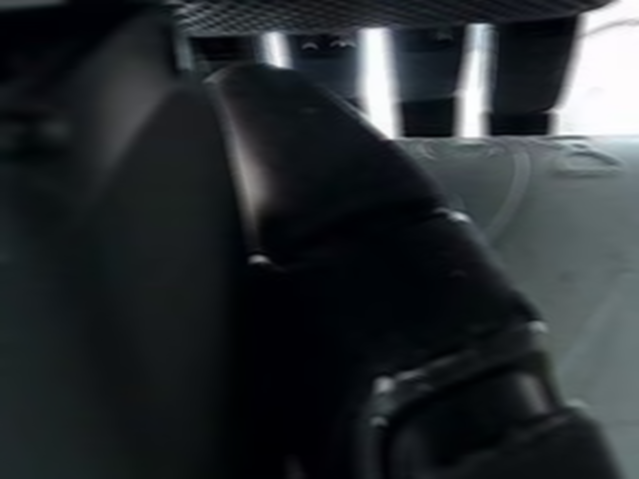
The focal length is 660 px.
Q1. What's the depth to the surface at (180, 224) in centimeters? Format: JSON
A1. {"estimate_cm": 5.5}

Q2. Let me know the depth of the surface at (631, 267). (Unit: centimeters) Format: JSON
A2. {"estimate_cm": 7.8}

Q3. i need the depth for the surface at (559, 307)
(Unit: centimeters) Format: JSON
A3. {"estimate_cm": 7.6}

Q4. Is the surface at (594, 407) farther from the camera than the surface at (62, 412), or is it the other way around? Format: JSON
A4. {"estimate": "surface at (594, 407)"}

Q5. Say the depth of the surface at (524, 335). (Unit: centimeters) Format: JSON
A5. {"estimate_cm": 5.6}

